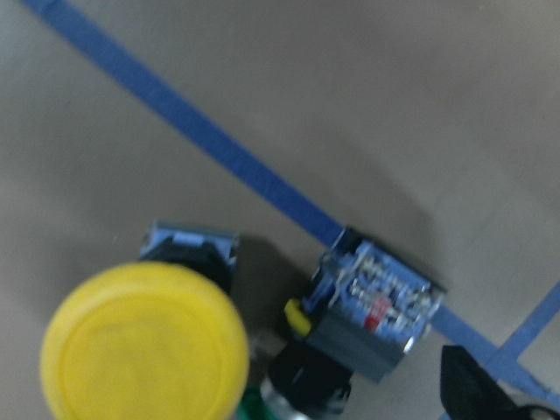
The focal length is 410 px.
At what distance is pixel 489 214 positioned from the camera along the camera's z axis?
161mm

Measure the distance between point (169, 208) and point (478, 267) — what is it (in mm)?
124

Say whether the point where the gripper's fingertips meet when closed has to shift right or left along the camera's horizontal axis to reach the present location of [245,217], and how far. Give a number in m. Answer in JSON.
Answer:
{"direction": "left", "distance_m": 0.026}

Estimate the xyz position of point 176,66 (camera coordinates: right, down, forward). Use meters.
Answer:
(-0.036, -0.049, 0.138)

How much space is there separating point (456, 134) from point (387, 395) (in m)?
0.110

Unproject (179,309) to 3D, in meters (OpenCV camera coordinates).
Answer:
(-0.020, 0.019, 0.077)

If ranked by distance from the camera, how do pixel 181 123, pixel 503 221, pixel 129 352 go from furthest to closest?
pixel 503 221 > pixel 181 123 > pixel 129 352

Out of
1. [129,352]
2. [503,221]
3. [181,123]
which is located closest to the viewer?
[129,352]

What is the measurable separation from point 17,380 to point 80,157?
88 mm

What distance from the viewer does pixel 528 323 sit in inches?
6.79

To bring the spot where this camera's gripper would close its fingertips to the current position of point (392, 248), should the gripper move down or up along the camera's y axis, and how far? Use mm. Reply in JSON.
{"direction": "up", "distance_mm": 43}

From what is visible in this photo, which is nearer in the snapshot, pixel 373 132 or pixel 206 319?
pixel 206 319

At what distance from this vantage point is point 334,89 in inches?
5.72

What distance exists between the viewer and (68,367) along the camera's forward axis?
7.7 centimetres

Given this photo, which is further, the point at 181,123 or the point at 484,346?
the point at 484,346

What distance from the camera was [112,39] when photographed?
0.134m

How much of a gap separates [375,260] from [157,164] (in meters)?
0.083

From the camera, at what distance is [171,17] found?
0.135 meters

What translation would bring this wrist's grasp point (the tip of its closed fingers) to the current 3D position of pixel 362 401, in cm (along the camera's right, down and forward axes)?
(2.1, 2.2, 1.0)

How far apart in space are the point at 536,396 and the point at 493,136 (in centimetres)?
11.9

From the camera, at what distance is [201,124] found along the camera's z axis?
14.2 cm

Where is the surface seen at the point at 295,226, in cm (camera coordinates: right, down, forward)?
(0.5, 0.5, 15.3)

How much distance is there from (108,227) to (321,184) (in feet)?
0.257

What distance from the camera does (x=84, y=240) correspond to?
14.5 cm

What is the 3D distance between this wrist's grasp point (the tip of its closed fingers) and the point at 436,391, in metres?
0.058

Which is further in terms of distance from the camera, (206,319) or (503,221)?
(503,221)

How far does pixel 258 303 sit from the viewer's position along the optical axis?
157mm
